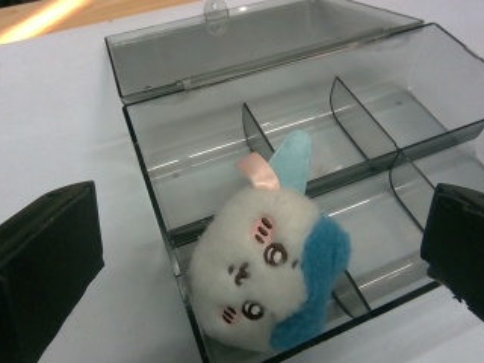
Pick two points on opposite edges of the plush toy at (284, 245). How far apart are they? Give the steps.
Physical size ≈ 5.3 cm
Edge pixels: (213, 218), (344, 268)
Apparent size = sqrt((344 - 213)^2 + (268 - 218)^2) = 140 px
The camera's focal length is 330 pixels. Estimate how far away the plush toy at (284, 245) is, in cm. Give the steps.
Distance = focal length * physical size / apparent size = 330 * 5.3 / 140 = 12.5 cm
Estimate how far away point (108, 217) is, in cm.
17.2
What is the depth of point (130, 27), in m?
0.266
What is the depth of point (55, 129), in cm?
20.6
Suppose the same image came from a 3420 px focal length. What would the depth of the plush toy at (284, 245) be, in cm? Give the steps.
Distance = focal length * physical size / apparent size = 3420 * 5.3 / 140 = 129.5 cm
